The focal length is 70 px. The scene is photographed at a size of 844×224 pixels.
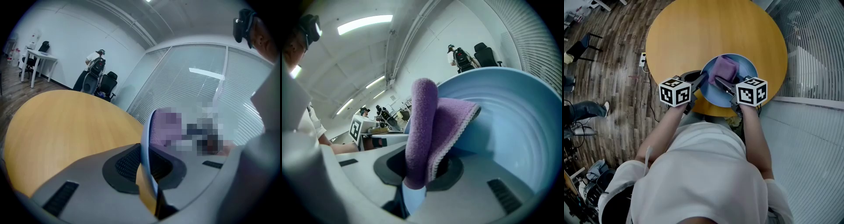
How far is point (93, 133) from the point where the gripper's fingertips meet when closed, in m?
0.28

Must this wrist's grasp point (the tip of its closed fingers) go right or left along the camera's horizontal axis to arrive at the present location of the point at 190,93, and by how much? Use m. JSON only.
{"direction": "right", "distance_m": 0.533}

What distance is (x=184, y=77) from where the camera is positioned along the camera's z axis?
0.71 m

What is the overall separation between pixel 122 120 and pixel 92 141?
38.7cm

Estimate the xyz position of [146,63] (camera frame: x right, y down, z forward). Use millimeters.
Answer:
(133, -1324, 1575)

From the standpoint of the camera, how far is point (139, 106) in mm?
1137

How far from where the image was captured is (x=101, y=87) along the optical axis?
1.85 metres

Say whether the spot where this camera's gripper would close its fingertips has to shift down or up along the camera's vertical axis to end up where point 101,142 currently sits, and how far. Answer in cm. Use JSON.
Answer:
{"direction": "down", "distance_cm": 8.5}

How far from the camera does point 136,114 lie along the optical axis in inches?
43.99

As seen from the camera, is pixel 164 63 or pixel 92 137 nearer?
pixel 92 137

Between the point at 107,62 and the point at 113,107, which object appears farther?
the point at 107,62

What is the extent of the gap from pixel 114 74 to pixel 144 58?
1095 mm

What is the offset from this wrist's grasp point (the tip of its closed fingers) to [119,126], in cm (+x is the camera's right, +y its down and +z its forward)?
(-16.7, 5.8, 37.5)

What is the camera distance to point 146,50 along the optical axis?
75.92 inches

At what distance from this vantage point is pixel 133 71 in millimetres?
1940

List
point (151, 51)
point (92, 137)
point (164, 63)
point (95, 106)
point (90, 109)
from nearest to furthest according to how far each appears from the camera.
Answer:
point (92, 137) < point (90, 109) < point (95, 106) < point (164, 63) < point (151, 51)

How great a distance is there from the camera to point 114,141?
0.32m

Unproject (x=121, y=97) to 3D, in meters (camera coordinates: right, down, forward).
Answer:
(-0.537, -0.389, 1.799)

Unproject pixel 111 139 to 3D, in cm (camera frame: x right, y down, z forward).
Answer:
(-15.4, 14.4, 30.8)

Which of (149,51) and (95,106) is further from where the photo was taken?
(149,51)

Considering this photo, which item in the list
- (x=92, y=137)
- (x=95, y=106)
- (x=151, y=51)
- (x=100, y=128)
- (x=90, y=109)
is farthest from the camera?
(x=151, y=51)

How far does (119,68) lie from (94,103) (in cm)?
201.0

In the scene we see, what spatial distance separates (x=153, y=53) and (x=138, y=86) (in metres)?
1.18

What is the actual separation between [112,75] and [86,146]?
2.25m

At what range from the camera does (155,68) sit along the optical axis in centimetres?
118.2

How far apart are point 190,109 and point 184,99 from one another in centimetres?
13.6

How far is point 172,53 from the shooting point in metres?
1.00
